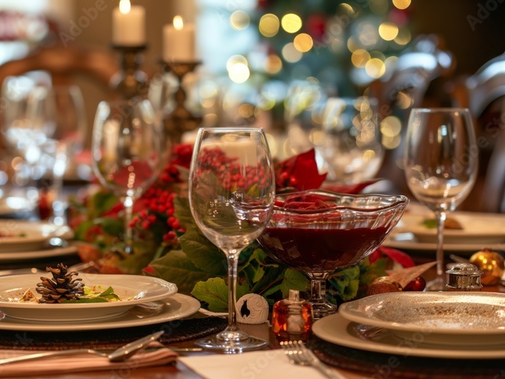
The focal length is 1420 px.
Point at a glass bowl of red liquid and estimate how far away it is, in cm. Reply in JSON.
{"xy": [328, 233], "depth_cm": 150.4}
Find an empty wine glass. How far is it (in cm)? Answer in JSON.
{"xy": [231, 208], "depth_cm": 144.9}
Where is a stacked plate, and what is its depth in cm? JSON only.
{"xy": [64, 316], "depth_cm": 146.6}
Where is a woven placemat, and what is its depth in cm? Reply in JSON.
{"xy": [60, 338], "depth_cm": 144.0}
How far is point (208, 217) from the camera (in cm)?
145.7
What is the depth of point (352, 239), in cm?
151.0
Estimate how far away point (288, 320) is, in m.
1.455
